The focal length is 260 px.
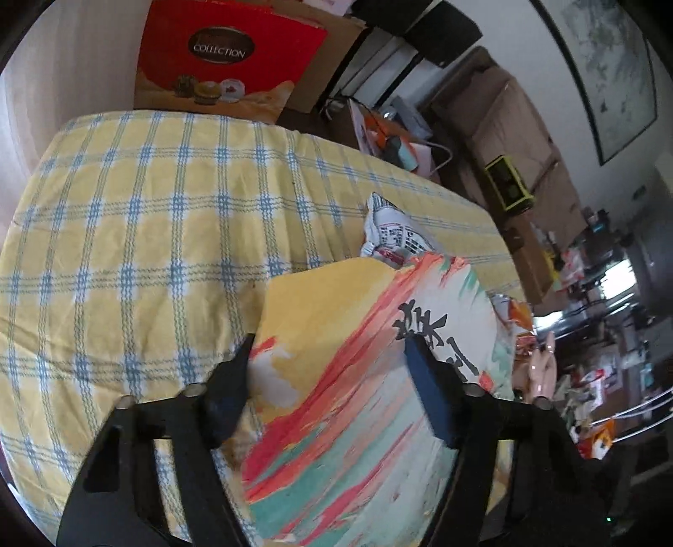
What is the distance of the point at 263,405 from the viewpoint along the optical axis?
9.2cm

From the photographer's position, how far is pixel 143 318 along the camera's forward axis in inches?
3.94

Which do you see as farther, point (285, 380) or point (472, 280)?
point (472, 280)

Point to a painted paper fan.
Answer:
(358,379)

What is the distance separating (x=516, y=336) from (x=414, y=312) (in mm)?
195

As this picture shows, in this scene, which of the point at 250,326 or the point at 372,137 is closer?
the point at 250,326

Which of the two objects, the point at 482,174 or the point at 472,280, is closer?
the point at 472,280

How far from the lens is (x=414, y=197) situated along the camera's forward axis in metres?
0.267

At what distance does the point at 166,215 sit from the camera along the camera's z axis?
0.413 ft

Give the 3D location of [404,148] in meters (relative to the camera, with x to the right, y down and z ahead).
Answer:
(0.191, -0.331, 0.631)

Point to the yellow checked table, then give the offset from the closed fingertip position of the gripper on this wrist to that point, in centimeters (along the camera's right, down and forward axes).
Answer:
(139, 236), offset (-10.8, -5.4, -1.7)

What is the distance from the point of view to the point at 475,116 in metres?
0.738

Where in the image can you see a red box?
[227, 55]

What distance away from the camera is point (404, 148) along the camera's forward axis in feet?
2.069

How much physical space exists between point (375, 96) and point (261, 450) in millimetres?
1105

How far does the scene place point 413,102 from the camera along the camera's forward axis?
2.944 ft

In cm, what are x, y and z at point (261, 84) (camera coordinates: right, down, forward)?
(-13.4, -34.5, 37.6)

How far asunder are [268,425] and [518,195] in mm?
692

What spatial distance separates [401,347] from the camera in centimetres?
11.9

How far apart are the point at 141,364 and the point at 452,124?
1.024 m
